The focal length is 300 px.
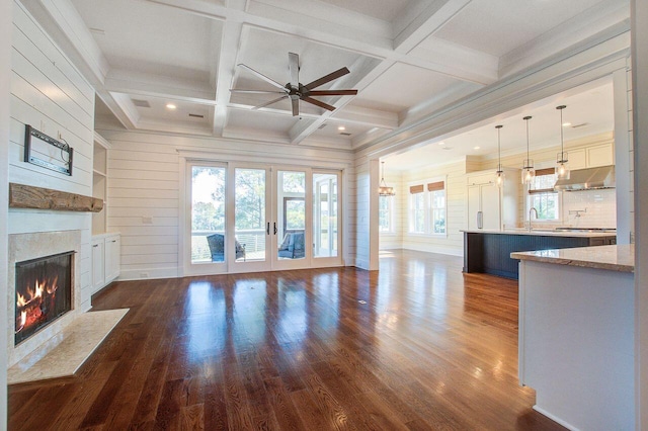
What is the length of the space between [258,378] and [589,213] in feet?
26.8

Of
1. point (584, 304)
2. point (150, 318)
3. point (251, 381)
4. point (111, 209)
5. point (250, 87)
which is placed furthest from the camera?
point (111, 209)

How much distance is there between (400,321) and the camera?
11.0 ft

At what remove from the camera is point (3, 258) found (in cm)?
116

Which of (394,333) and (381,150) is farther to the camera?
(381,150)

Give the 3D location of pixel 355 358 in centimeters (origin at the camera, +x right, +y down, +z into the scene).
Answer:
(26, 119, 247)

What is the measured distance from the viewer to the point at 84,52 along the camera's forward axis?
3.12 metres

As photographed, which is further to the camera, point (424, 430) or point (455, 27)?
point (455, 27)

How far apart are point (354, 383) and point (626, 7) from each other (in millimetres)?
3838

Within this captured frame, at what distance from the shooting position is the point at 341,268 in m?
7.00

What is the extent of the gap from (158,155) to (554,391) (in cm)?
645

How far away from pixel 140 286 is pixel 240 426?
4283 millimetres

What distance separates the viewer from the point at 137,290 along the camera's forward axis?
4758 millimetres

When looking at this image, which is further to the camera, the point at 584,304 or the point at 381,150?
the point at 381,150

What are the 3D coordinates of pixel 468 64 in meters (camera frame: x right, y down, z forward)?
(1.67, -1.76, 3.46)

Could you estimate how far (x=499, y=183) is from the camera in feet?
21.3

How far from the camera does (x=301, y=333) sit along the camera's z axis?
3.02m

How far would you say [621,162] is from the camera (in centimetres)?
271

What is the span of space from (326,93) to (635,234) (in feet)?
9.70

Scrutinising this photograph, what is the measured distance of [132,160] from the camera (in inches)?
220

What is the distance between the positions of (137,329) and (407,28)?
13.4 ft

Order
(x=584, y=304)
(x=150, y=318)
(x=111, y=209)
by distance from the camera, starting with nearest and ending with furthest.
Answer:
(x=584, y=304) < (x=150, y=318) < (x=111, y=209)

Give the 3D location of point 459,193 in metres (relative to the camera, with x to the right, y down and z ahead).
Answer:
(4.31, -0.69, 9.49)
